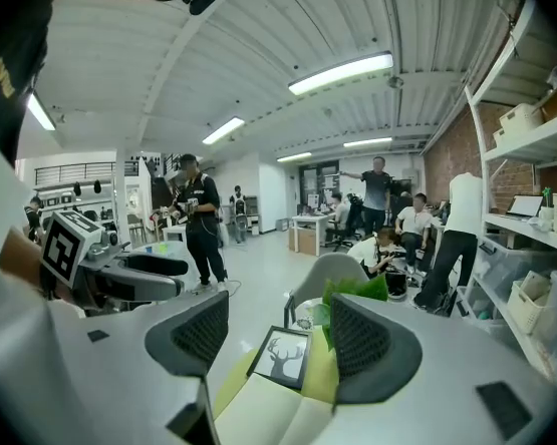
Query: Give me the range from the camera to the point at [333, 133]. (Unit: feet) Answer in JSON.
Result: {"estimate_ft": 12.0}
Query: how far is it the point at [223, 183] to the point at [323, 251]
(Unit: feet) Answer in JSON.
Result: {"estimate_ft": 14.0}
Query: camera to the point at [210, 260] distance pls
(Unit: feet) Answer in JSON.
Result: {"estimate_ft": 5.4}
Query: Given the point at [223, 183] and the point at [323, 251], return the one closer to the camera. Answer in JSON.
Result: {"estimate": "point at [323, 251]"}
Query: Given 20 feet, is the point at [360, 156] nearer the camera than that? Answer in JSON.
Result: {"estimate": true}
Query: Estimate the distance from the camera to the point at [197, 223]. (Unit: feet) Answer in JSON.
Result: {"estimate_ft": 5.0}
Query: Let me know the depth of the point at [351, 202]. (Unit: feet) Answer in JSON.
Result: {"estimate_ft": 9.3}
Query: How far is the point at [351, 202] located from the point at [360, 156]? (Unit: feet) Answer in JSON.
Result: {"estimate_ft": 9.0}
